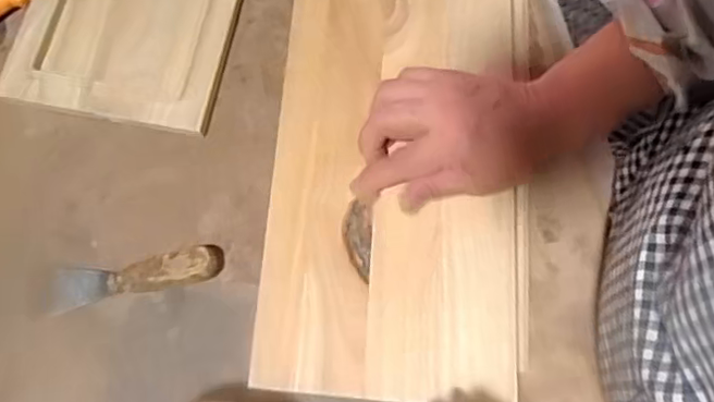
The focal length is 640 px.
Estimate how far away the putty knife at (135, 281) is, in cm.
48.9
